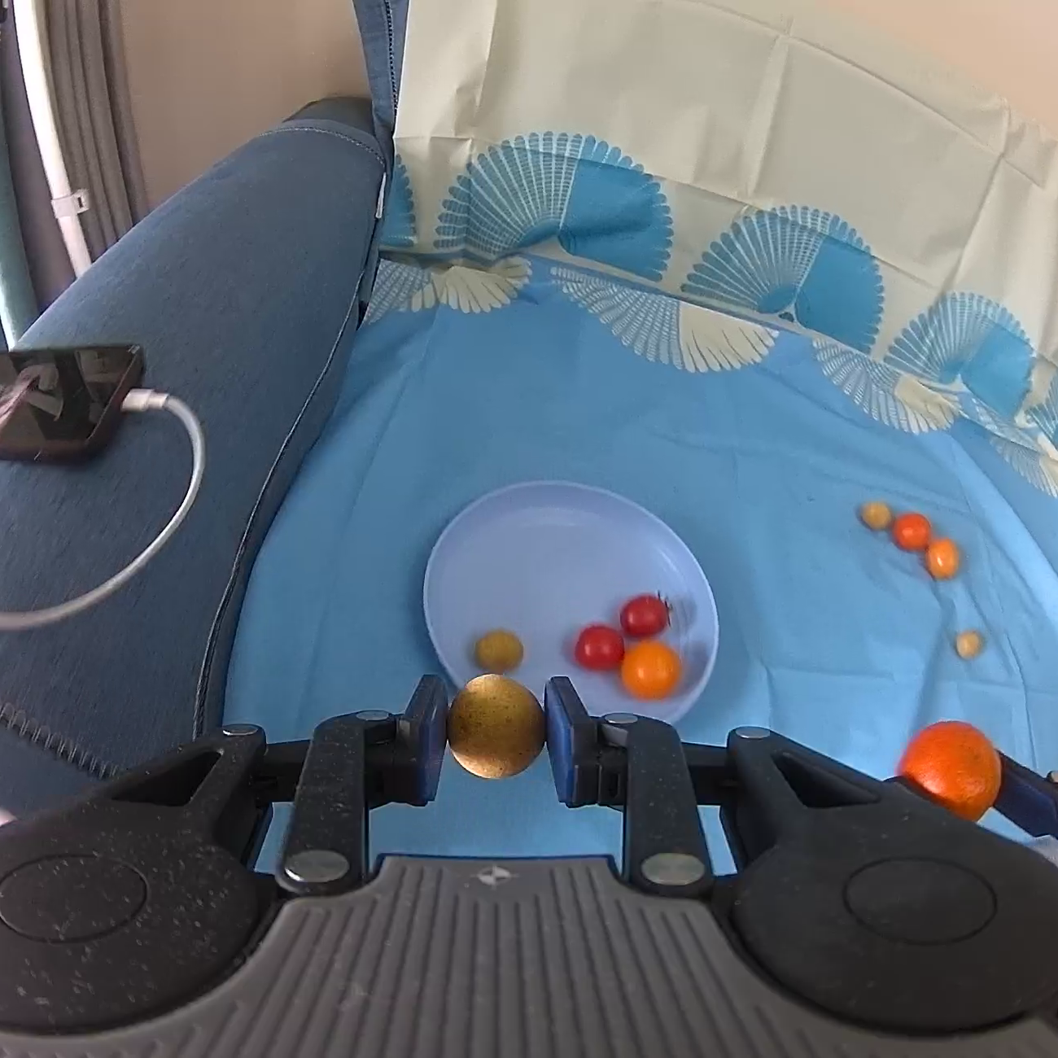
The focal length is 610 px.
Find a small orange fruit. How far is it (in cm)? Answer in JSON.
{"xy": [650, 671], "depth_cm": 35.0}
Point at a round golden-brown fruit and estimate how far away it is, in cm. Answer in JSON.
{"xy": [496, 736], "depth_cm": 12.7}
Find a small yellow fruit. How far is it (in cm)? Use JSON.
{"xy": [499, 650], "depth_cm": 35.6}
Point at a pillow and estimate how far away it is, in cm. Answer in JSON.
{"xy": [760, 122], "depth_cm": 47.9}
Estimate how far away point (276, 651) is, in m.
0.328
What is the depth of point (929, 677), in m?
0.395
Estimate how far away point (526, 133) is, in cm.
51.2
